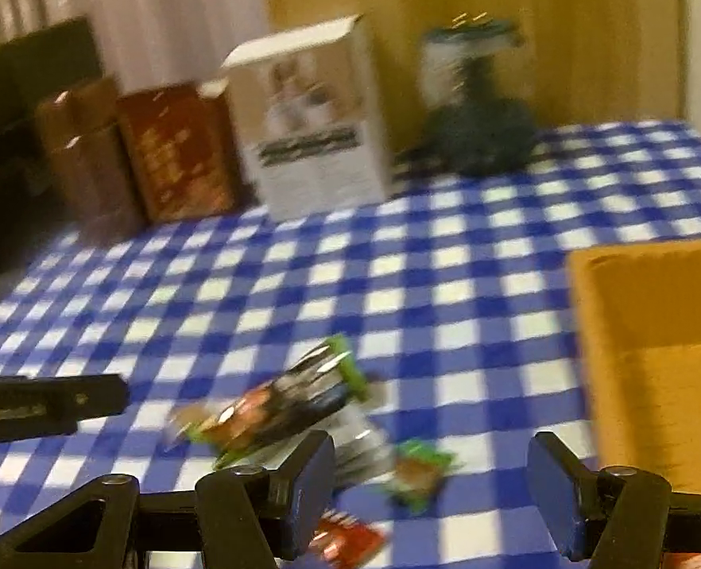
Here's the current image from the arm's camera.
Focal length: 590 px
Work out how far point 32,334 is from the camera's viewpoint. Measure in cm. around 54.2 centimetres
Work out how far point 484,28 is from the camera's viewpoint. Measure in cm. around 54.8 centimetres
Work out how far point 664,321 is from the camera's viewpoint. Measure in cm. around 33.6 centimetres
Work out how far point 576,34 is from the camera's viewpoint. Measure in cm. around 63.5 centimetres
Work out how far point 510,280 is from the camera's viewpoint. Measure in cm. around 45.0 centimetres
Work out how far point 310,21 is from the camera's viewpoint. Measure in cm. around 65.1 centimetres
